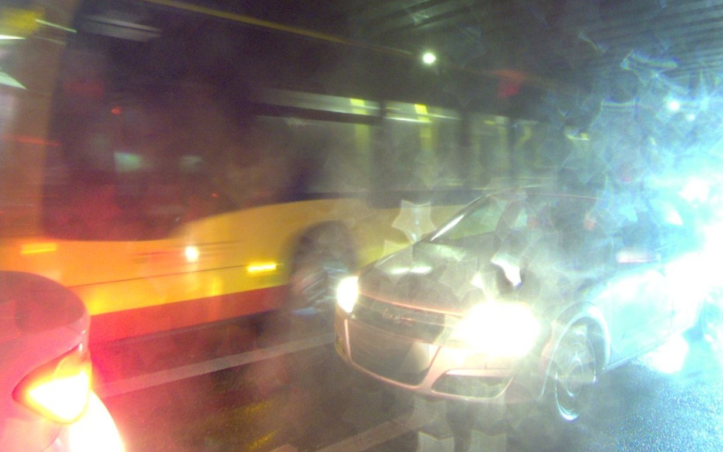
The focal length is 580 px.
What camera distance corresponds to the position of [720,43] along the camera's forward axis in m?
17.0

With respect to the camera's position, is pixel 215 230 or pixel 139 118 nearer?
pixel 139 118

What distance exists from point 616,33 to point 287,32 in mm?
13673

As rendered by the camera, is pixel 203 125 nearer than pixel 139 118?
No

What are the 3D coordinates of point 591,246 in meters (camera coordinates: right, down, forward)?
(1.60, 0.13, 4.13)

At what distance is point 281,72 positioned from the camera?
517 cm

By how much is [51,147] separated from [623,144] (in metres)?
9.72

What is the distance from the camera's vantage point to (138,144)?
4288 mm

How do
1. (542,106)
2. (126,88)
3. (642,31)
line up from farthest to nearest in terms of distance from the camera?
(642,31), (542,106), (126,88)

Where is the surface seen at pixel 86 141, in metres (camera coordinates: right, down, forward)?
(-1.96, -0.57, 4.06)

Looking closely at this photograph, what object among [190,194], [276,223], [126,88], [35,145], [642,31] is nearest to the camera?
[35,145]

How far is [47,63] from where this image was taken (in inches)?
153

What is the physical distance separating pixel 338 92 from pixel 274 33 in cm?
88

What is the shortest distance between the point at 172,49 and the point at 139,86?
1.29 ft

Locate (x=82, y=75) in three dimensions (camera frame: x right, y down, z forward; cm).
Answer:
(-200, -103, 404)

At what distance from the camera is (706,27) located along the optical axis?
1552 cm

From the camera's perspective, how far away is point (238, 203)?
4950 millimetres

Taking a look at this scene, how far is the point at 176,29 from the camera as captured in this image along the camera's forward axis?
4.42 meters

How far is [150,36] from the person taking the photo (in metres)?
4.30

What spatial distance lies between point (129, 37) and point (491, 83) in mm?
5057

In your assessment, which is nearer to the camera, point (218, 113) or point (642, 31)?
point (218, 113)

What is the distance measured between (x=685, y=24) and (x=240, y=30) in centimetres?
1395

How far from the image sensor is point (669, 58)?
63.8 feet
